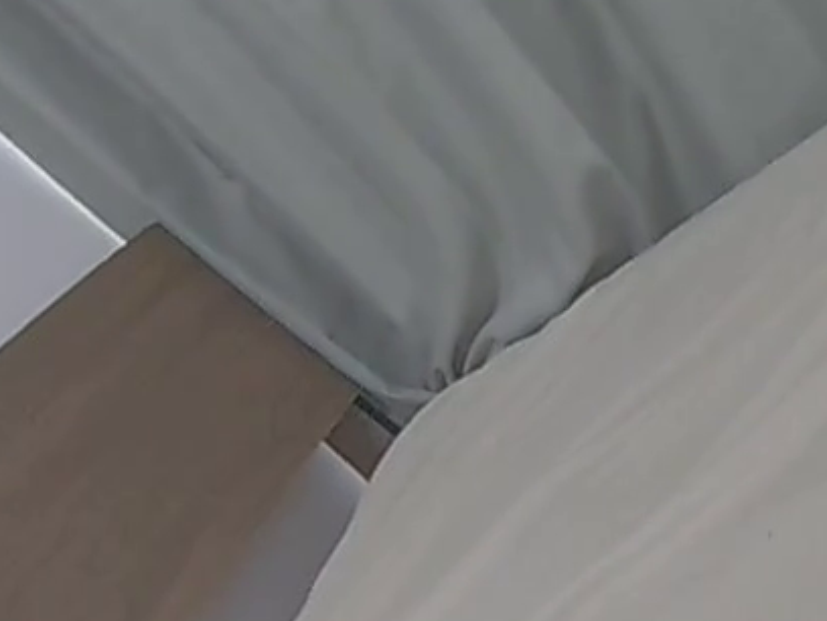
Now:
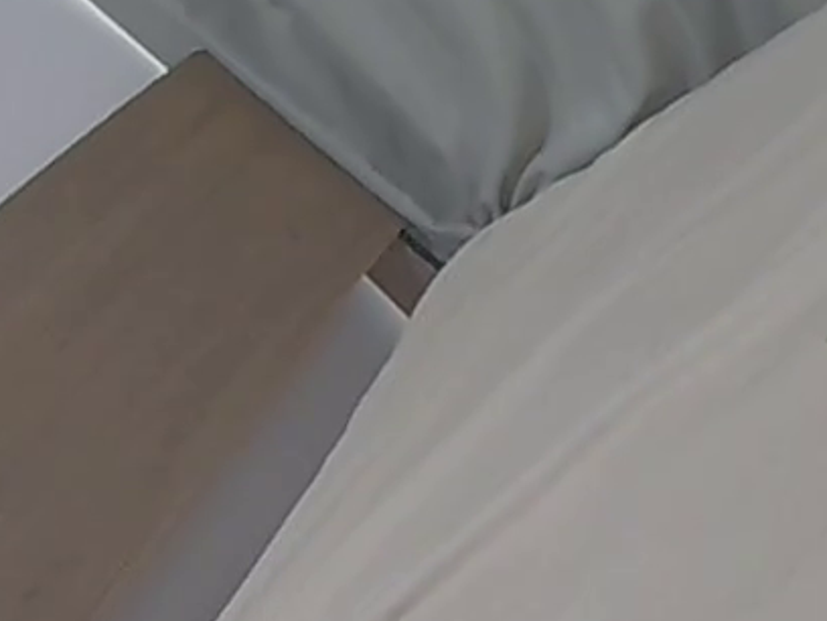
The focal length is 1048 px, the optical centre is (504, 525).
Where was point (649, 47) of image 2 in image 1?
[593, 215]
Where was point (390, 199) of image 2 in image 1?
[345, 368]
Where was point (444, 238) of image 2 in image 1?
[400, 404]
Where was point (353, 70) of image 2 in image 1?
[307, 241]
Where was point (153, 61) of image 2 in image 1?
[110, 235]
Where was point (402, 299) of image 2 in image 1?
[359, 464]
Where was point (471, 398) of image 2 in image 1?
[428, 576]
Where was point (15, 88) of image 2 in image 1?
out of view
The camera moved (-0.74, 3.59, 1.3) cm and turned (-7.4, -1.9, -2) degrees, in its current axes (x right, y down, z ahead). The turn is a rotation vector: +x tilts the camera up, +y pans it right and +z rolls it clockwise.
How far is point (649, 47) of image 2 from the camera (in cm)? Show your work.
Match in image 1: (593, 215)
Lens distortion: too large to triangulate
Estimated depth ≈ 116.5 cm
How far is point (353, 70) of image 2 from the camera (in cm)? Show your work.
Match in image 1: (307, 241)
Lens distortion: too large to triangulate
Estimated depth ≈ 134.0 cm
